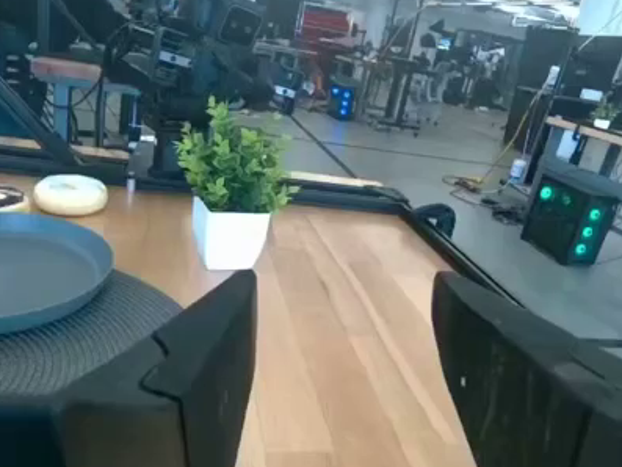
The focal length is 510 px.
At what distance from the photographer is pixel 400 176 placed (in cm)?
382.6

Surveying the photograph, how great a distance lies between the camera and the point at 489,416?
8.4 cm

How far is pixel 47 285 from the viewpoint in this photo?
44.0 cm

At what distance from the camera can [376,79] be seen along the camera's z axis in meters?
4.463

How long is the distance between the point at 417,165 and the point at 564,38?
1425mm

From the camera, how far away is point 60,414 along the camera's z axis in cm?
3.7

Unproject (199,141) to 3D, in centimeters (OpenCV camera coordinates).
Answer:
(-11.0, -9.0, 49.6)

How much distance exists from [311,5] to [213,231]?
4226mm

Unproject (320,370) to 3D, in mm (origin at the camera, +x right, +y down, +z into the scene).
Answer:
(7, 110, 412)

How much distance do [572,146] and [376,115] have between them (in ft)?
5.252

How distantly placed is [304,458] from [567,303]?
9.865ft

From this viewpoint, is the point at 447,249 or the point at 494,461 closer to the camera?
the point at 494,461

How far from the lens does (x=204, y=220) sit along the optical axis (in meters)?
0.513

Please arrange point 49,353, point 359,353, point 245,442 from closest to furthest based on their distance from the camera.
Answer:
1. point 245,442
2. point 49,353
3. point 359,353

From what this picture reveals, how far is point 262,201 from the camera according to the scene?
20.00 inches

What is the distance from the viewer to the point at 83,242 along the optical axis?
0.506m

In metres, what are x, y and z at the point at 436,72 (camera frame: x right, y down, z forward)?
(1.089, -1.404, 4.457)

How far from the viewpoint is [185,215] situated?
2.184ft

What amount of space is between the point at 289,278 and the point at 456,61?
14.336 ft

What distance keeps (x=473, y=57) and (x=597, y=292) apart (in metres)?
2.292

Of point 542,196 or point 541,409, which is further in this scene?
point 542,196

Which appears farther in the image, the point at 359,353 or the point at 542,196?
the point at 542,196

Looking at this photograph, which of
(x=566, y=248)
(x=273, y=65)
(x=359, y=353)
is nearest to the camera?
(x=359, y=353)
